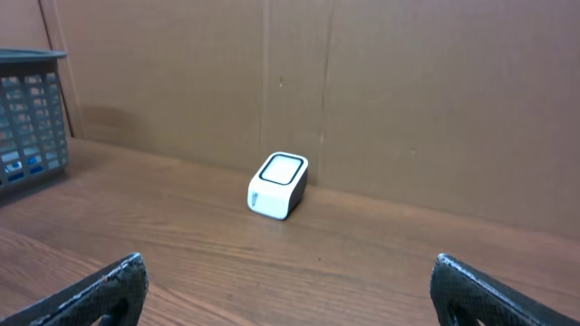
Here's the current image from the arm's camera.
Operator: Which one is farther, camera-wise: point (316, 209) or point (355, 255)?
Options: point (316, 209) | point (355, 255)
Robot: point (316, 209)
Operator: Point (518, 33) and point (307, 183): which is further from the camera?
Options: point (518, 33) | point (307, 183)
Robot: point (307, 183)
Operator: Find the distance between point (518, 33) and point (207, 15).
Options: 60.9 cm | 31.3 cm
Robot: 60.9 cm
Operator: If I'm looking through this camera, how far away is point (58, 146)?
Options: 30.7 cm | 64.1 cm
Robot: 64.1 cm
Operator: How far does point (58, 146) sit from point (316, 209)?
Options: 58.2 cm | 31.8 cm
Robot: 58.2 cm
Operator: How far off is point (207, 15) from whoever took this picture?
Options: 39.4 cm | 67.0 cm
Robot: 67.0 cm
